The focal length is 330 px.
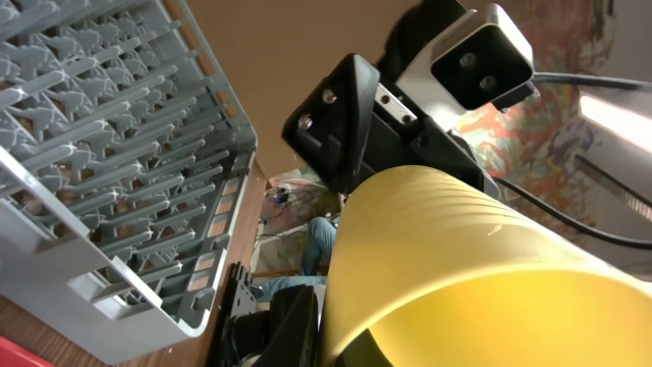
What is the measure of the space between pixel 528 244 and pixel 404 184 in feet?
0.168

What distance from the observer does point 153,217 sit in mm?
459

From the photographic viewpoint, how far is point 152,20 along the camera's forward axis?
0.560 meters

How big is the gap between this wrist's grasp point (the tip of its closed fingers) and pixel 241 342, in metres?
0.485

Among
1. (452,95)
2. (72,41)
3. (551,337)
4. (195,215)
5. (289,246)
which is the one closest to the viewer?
(551,337)

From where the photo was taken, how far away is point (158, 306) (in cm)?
30.0

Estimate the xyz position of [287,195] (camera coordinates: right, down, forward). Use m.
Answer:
(-0.340, 0.094, 2.917)

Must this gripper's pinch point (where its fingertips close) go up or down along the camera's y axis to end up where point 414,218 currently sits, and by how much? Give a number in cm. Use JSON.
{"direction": "up", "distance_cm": 2.5}

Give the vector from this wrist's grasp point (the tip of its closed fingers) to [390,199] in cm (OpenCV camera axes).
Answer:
(2.1, -2.9, 0.6)

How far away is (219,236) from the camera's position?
466 millimetres

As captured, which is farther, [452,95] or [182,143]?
[182,143]

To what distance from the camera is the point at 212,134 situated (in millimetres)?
636

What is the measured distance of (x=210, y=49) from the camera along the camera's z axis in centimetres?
60.2

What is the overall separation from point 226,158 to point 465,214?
61.8cm

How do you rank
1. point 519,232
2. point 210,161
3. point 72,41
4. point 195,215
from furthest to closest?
point 210,161 > point 195,215 > point 72,41 > point 519,232

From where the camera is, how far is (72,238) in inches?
9.87

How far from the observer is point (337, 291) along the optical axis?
0.243 feet

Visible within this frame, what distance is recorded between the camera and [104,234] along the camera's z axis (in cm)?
37.9

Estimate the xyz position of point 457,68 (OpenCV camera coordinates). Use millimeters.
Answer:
(76, -67, 191)

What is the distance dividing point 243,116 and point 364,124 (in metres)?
0.552

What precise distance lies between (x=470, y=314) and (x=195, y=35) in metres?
0.649

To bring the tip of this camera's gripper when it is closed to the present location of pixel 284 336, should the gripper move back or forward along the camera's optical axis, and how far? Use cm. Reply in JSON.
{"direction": "back", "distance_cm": 3.1}

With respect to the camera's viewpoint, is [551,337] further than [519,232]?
Yes

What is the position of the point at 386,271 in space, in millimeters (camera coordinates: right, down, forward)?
(12, 18, 67)

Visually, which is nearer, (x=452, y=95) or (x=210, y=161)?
(x=452, y=95)

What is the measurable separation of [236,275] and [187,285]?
0.674 feet
